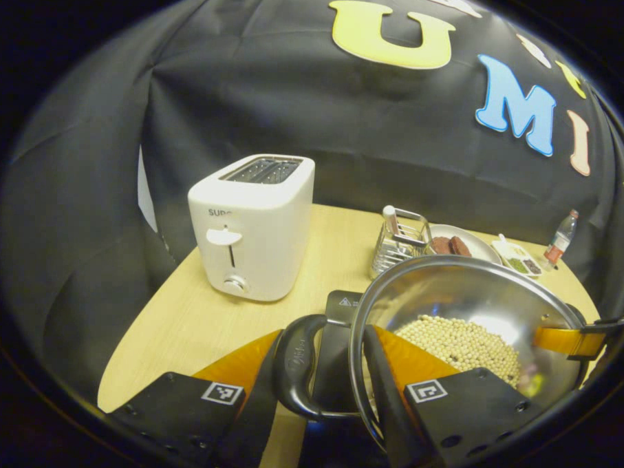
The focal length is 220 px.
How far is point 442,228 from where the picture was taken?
48.8 centimetres

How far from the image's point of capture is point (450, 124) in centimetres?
41.2

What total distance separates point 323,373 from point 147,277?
67.0cm

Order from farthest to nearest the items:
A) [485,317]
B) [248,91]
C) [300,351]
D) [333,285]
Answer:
[248,91] > [333,285] > [485,317] > [300,351]

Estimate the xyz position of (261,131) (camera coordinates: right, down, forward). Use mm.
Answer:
(-130, -293, 491)

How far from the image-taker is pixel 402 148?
478mm

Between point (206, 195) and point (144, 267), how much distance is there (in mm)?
553

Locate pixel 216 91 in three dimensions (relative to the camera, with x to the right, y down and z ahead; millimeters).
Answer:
(-254, -418, 415)

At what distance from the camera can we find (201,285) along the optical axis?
0.329 m

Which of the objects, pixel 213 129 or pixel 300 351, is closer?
pixel 300 351

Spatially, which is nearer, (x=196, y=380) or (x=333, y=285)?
(x=196, y=380)

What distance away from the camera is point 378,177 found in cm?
53.6

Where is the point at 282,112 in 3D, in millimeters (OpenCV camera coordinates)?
(-76, -335, 456)

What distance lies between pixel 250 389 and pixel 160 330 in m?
0.276

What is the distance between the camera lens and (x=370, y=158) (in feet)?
1.668

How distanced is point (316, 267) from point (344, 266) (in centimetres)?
5.2

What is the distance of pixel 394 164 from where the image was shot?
0.507 m

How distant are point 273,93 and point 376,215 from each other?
45.8cm

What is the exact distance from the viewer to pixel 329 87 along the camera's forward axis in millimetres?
407

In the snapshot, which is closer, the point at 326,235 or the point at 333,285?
the point at 333,285

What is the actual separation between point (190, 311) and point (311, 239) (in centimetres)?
28.8

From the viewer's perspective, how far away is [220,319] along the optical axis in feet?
0.906

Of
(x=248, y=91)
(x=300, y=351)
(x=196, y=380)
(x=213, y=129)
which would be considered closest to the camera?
(x=196, y=380)
